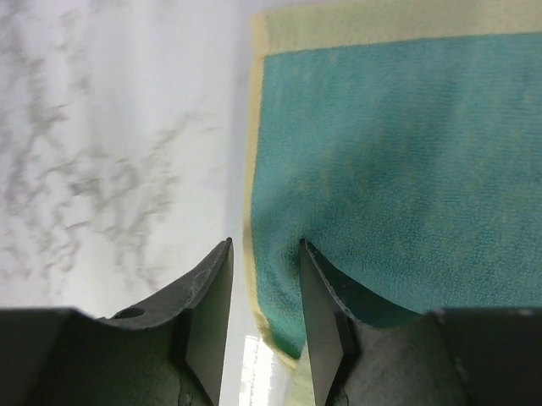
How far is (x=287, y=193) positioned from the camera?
146 mm

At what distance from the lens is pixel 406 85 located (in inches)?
4.70

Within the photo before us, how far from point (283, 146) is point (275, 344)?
0.099 meters

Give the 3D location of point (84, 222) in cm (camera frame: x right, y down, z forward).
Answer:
(-11.7, 1.1, 20.7)

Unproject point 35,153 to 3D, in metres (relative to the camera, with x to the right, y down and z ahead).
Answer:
(-0.150, -0.032, 0.210)

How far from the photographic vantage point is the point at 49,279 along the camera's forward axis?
236 millimetres

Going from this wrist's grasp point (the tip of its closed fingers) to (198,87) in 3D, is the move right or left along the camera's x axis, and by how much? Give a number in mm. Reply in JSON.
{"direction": "left", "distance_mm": 31}

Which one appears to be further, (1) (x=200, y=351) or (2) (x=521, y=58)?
(2) (x=521, y=58)

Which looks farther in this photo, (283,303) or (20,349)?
(283,303)

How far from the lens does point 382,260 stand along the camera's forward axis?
137 mm

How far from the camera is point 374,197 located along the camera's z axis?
13.3 centimetres

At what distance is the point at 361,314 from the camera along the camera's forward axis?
72 millimetres

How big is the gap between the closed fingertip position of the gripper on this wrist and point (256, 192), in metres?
0.027

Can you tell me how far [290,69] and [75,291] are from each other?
20.6cm

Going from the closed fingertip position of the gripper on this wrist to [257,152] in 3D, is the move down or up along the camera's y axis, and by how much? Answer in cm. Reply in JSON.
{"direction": "up", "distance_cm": 4.4}

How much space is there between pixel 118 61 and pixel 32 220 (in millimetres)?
134

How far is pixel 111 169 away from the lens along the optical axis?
0.616ft

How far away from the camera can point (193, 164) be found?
0.166 metres

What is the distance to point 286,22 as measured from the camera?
13.2 cm

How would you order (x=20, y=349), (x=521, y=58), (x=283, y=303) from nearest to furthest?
(x=20, y=349) → (x=521, y=58) → (x=283, y=303)

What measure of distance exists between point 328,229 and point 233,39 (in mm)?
92

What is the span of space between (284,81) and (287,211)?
0.181ft

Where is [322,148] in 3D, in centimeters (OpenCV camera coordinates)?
(2.1, -2.3, 13.5)

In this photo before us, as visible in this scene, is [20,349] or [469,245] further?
[469,245]

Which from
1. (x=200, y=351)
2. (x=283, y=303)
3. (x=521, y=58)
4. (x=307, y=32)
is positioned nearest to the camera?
(x=200, y=351)

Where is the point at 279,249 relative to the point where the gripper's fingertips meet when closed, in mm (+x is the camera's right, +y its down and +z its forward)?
(6, 0, 5)

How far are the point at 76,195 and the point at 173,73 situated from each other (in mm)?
104
